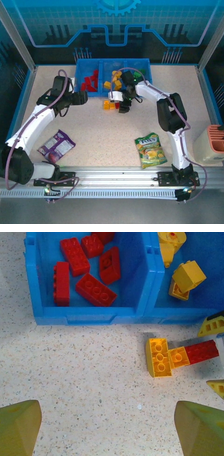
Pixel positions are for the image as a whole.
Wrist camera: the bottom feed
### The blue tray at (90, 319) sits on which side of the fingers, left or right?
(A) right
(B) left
B

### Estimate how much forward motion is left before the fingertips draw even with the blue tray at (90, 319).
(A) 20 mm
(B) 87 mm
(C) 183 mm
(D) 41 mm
C

